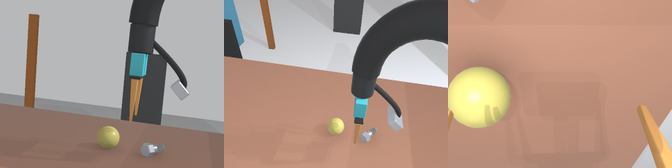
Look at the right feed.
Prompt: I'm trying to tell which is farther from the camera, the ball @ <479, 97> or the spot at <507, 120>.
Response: The spot at <507, 120>

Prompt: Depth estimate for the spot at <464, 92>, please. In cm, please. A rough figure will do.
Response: 17 cm

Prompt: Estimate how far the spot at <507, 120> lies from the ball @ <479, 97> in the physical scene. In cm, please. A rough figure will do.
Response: 11 cm

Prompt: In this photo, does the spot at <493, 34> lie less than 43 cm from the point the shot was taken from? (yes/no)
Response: Yes

